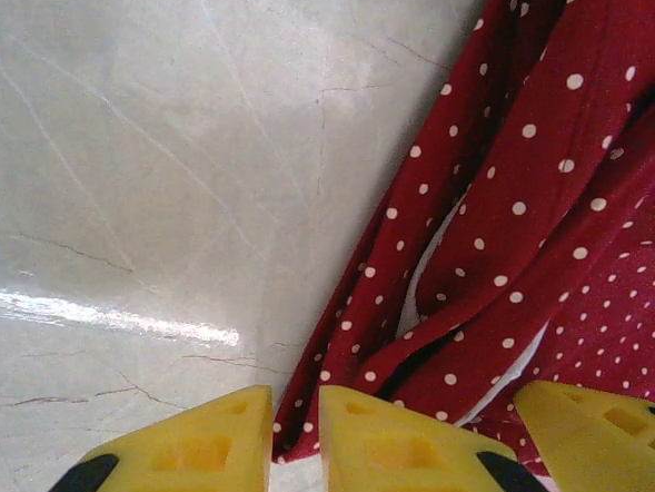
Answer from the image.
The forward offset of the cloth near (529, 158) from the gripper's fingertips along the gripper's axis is 32 millimetres.
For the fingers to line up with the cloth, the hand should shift 55 millimetres to the right.
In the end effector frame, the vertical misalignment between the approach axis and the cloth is 45 millimetres up.
